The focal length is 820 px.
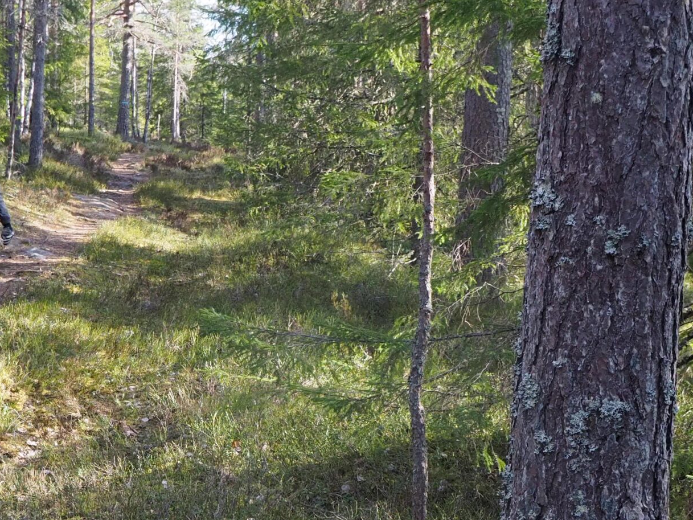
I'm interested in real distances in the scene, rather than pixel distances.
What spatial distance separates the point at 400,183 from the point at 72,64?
3200cm

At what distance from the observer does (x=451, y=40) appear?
6.81 metres

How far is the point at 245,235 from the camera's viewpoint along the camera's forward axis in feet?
61.2

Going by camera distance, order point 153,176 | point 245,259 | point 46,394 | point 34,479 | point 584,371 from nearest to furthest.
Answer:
point 584,371 → point 34,479 → point 46,394 → point 245,259 → point 153,176

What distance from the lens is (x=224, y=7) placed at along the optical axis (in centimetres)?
1619

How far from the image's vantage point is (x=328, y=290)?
13.5 metres

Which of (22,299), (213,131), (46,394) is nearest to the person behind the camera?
(46,394)

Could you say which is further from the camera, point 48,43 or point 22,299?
point 48,43

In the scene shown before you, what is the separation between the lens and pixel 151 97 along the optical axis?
192 ft

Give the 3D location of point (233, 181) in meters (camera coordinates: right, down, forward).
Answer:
(-3.49, -2.35, 25.01)

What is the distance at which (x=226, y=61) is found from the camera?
20.2 metres

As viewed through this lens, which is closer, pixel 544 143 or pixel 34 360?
pixel 544 143

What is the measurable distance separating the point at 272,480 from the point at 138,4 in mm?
38305

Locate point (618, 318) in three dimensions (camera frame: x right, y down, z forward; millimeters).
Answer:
(868, 200, 2820)

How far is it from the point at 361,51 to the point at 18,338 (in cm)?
597

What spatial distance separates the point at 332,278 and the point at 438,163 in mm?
6752

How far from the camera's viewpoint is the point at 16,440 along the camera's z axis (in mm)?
7481

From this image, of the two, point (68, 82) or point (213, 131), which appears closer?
point (213, 131)

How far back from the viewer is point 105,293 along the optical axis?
1270 centimetres

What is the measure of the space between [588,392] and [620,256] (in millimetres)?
452

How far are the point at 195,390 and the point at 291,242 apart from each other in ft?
21.4

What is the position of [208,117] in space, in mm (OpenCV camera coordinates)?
(-7887, -8015, 46492)

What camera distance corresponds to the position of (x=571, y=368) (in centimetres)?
283
